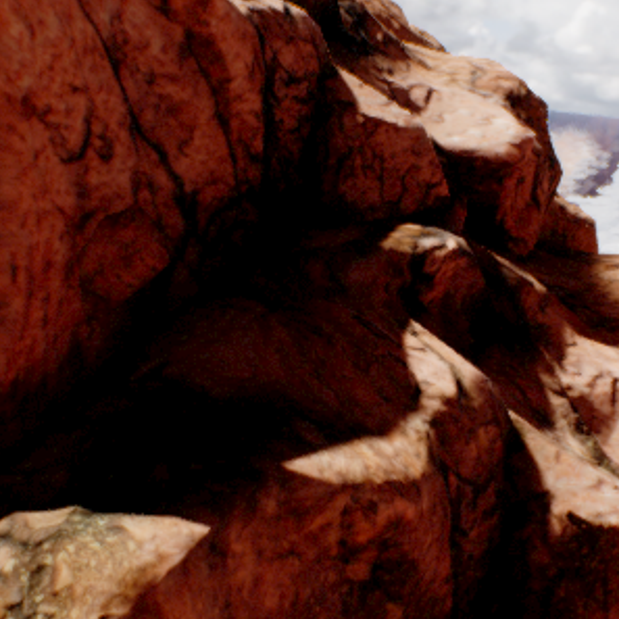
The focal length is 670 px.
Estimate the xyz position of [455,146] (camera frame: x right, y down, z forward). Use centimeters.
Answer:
(625, -682, 2826)

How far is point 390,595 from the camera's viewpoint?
46.1 feet

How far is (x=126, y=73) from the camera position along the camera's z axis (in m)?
18.5

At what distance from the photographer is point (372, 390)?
17.2 m

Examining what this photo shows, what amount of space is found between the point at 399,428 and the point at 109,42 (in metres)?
12.3

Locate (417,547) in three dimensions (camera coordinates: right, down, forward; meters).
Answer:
(2.39, 5.20, 14.26)

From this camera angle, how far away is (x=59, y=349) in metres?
15.0

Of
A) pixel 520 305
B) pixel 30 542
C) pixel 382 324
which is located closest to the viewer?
pixel 30 542

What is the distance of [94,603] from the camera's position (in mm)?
8446

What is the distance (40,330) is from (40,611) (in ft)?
21.3

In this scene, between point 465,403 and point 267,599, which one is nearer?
point 267,599

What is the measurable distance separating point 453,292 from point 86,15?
45.3ft

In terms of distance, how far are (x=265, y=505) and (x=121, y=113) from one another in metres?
11.7

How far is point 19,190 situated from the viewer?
1392 cm

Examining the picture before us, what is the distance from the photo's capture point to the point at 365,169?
81.5 ft

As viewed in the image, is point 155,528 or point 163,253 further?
point 163,253

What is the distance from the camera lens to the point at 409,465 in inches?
587

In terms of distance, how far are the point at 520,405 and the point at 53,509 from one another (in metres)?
15.3

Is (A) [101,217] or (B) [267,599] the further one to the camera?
(A) [101,217]

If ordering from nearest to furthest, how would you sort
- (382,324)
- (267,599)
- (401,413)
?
(267,599) < (401,413) < (382,324)

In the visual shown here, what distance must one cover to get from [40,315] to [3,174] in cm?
290

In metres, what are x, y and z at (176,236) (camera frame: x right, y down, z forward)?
(-4.09, -2.22, 21.02)

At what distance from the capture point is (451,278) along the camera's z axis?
22.6 meters
